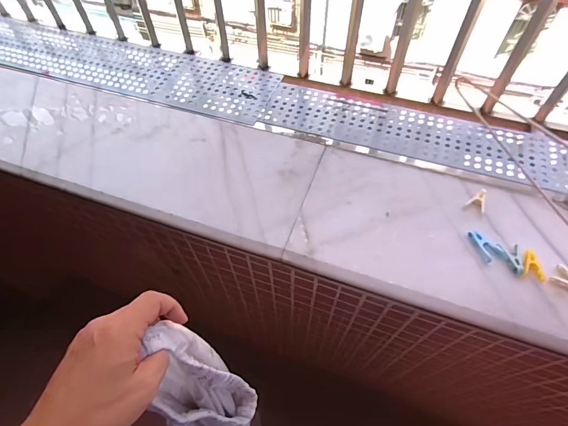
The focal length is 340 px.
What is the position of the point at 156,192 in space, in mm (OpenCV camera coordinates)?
(-249, -40, 666)

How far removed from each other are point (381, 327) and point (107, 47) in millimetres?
1077

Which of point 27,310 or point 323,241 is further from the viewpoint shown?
point 27,310

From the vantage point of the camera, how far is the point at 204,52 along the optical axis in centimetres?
94.5

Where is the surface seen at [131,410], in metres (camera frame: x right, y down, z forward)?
(-0.124, 0.161, 0.278)

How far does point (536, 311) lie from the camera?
1.692ft

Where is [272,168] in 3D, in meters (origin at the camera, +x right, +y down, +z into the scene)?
(-0.023, -0.090, 0.687)

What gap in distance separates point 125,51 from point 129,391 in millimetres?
978

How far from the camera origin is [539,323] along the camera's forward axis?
0.505m

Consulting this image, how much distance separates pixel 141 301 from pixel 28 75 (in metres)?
0.944

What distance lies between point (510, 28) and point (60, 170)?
0.930m

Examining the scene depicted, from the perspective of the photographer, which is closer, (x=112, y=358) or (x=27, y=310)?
(x=112, y=358)

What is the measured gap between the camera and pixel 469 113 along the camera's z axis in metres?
0.787

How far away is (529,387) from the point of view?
78.4 centimetres

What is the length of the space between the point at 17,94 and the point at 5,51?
0.286 metres

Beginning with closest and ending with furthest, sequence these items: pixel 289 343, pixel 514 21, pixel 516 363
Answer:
1. pixel 514 21
2. pixel 516 363
3. pixel 289 343

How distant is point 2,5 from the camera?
112.6 centimetres

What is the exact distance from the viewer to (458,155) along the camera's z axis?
27.57 inches

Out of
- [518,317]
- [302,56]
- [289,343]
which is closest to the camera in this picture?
[518,317]

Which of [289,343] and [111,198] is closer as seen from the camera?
[111,198]

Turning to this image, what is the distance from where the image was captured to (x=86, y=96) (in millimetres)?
852

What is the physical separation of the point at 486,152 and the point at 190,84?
70.1 centimetres

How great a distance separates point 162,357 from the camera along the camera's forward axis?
317 millimetres
